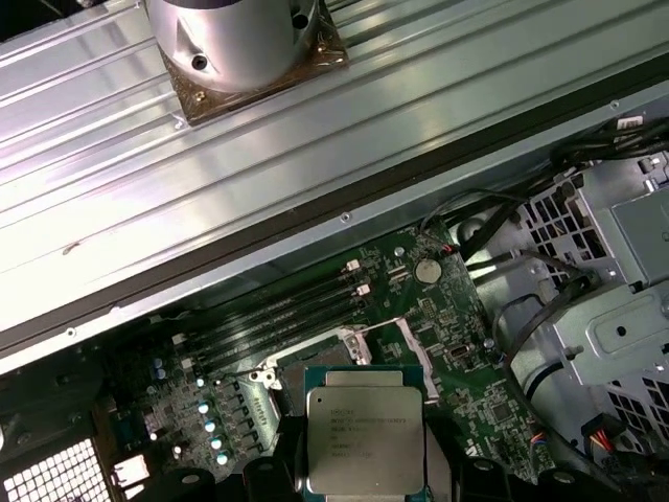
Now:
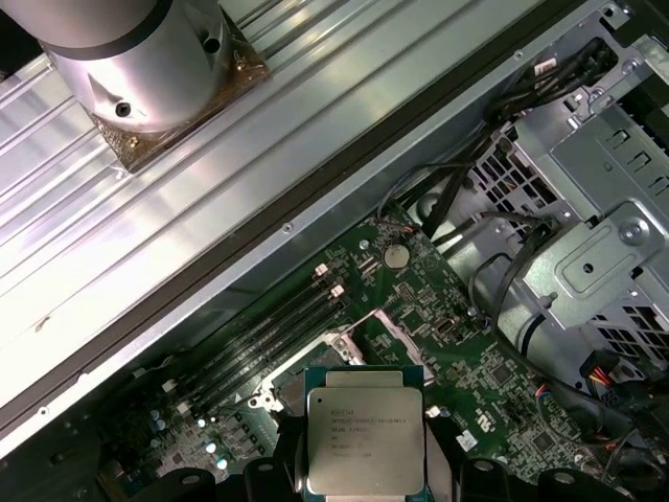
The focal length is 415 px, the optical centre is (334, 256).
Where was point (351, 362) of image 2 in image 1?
[359, 361]
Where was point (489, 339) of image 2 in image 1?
[499, 374]
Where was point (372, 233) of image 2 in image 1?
[409, 243]
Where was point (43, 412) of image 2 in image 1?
[70, 333]
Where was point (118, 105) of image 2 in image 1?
[196, 57]
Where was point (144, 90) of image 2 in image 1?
[225, 49]
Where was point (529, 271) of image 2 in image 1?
[561, 319]
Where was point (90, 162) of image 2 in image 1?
[153, 105]
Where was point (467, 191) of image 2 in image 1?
[512, 225]
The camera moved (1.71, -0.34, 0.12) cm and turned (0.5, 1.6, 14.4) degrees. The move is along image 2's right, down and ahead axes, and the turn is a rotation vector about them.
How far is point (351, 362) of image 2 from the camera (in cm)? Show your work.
In image 1: (359, 361)
Lens distortion: small
Corrected for the turn = (359, 361) rotated by (-0.5, -1.6, -14.4) degrees = (373, 357)
Shift in x = 373 - 351 = 22 px
Pixels from centre = 373 - 334 = 39 px
Depth = (focal length × move right - pixels from centre × move ahead) / shift = (415 × 1.71 - 39 × 0.12) / 22 = (709.65 - 4.68) / 22 = 704.97 / 22 = 32.0 cm
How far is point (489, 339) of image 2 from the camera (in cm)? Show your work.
In image 1: (499, 374)
Lens distortion: small
Corrected for the turn = (499, 374) rotated by (-0.5, -1.6, -14.4) degrees = (510, 334)
Shift in x = 510 - 489 = 21 px
Pixels from centre = 510 - 334 = 176 px
Depth = (focal length × move right - pixels from centre × move ahead) / shift = (415 × 1.71 - 176 × 0.12) / 21 = (709.65 - 21.12) / 21 = 688.53 / 21 = 32.8 cm
